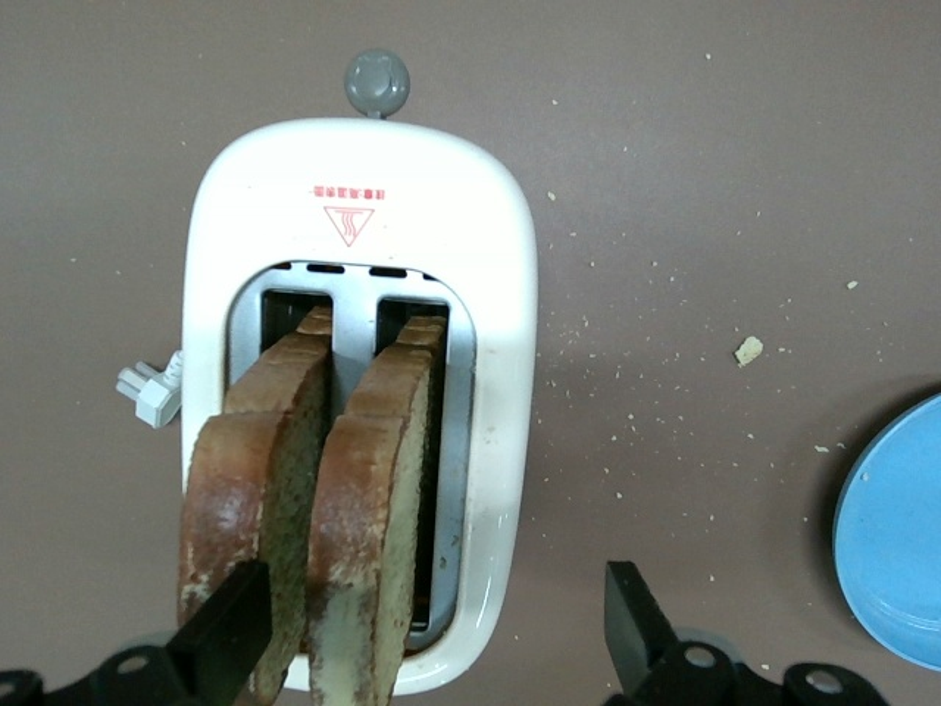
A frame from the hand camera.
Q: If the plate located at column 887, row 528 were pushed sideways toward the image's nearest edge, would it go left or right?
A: right
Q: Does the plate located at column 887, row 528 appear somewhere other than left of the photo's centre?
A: yes
